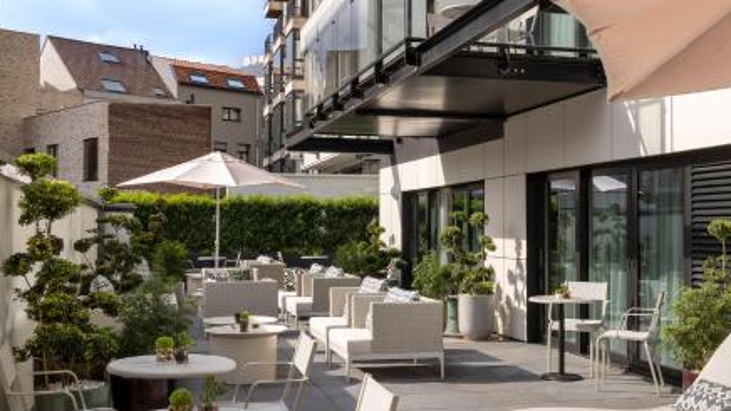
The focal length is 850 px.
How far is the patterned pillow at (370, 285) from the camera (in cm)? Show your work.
Edges: (360, 284), (384, 284)
Real size ≈ 30.9 cm
Size in pixels = 384 − 360 = 24 px
Distance from the camera = focal length × real size ÷ size in pixels = 850 × 30.9 ÷ 24 = 1094.4 cm
